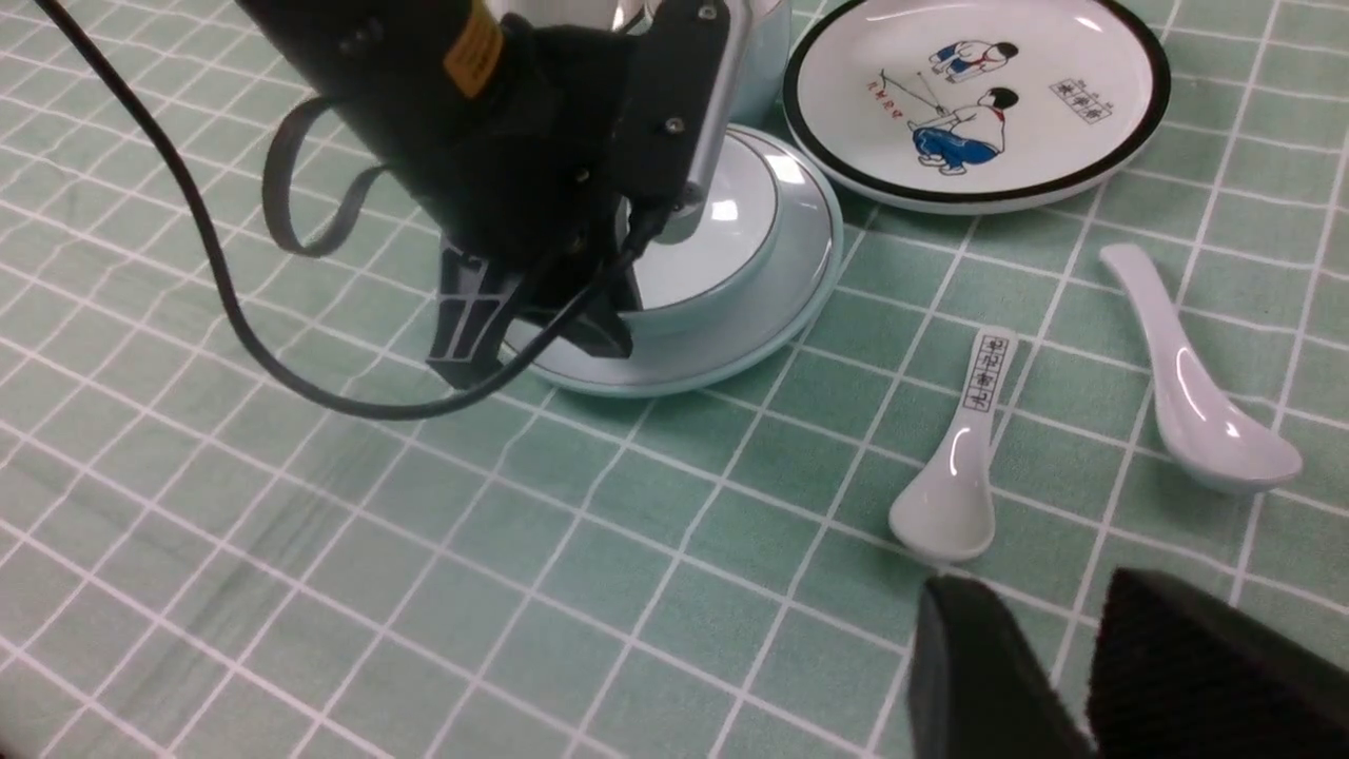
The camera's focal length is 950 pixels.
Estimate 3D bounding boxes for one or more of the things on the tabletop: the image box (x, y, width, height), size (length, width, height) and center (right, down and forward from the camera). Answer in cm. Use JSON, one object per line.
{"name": "white ceramic spoon", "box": [1100, 245, 203, 249], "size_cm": [13.1, 3.4, 2.5], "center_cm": [20.1, -0.6, 38.9]}
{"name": "white ceramic spoon", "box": [888, 328, 129, 234], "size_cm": [11.6, 3.6, 2.2], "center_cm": [12.1, 2.6, 38.4]}

